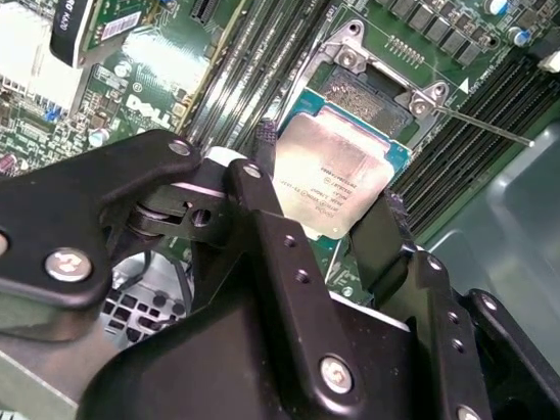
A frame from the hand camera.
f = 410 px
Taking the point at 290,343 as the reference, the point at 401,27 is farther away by 132 millimeters.
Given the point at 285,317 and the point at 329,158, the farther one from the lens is the point at 329,158.
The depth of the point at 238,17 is 199 millimeters.
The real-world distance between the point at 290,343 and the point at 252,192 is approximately 47 millimeters.
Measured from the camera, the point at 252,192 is 102 millimeters away.
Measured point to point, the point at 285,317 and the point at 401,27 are 177 millimeters apart.
